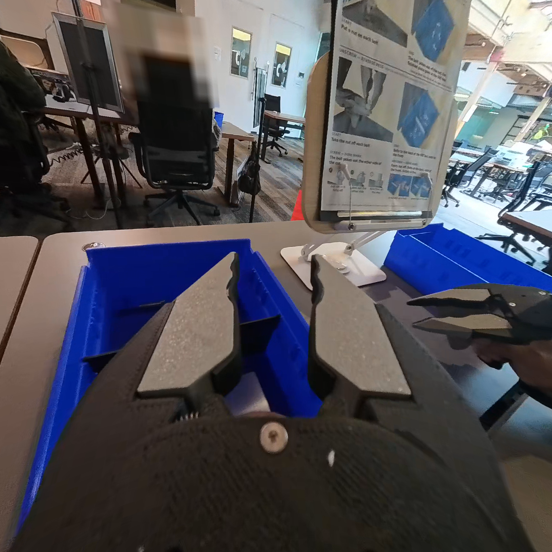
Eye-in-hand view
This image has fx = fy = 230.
How much distance lies between pixel 549,374 and pixel 481,23, point to point?
(A) 11.53 m
(B) 17.83 m
(C) 27.56 m
(D) 7.46 m

(D) 7.46 m

Checking: how far is pixel 549,374 from my camera right now?
(A) 0.19 m
(B) 0.29 m
(C) 0.13 m
(D) 0.08 m

(B) 0.29 m

If I'm looking through this camera, how far away is pixel 492,427?
(A) 0.17 m
(B) 0.31 m

(B) 0.31 m

how much further is pixel 2,170 than pixel 51,365 from the cam
(A) 1.01 m
(B) 1.69 m

(A) 1.01 m

Pixel 481,23 or pixel 203,302: which one is nearer the camera?
(A) pixel 481,23
(B) pixel 203,302

(B) pixel 203,302

At what distance from the camera does pixel 355,295 appear?
(A) 0.06 m
(B) 0.10 m

(B) 0.10 m

